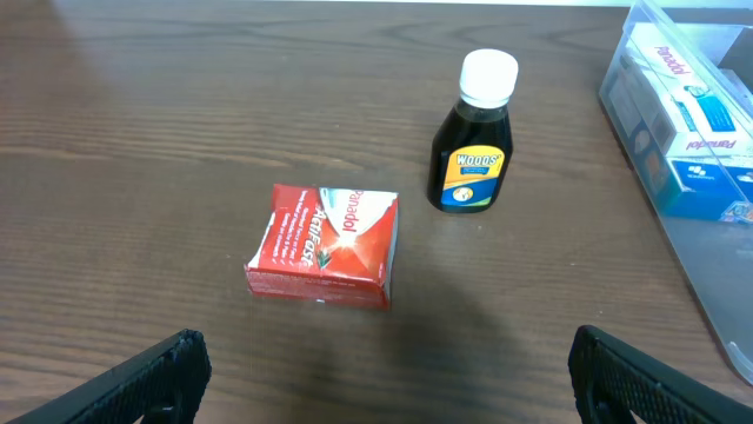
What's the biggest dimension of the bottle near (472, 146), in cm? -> Roughly 11 centimeters.
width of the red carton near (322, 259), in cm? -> Best guess: 8 centimeters.
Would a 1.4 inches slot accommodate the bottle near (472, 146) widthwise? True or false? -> false
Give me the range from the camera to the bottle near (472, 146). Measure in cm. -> Estimated at 23 centimeters.
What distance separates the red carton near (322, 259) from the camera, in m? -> I'd say 0.22 meters.
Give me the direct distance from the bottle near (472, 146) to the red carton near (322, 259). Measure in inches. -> roughly 4 inches
